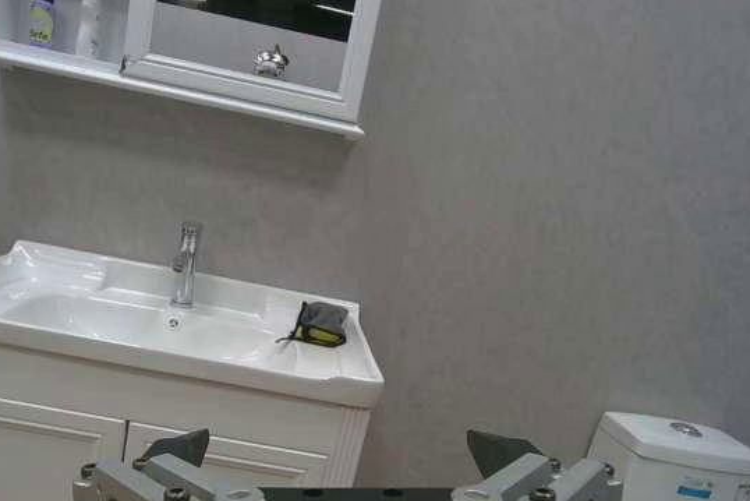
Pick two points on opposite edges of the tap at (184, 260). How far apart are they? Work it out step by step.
Physical size ≈ 19.1 cm
Opposite edges: (178, 306), (190, 222)
Size in the image = sqrt((190 - 178)^2 + (306 - 222)^2) = 85 px
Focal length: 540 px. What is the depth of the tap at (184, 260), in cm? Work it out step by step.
Distance from the camera = focal length * physical size / size in the image = 540 * 19.1 / 85 = 121.3 cm
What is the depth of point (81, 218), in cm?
124.1
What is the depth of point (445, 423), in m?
1.396
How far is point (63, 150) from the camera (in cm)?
120.4
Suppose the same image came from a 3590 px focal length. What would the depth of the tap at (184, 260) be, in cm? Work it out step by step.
Distance from the camera = focal length * physical size / size in the image = 3590 * 19.1 / 85 = 806.7 cm
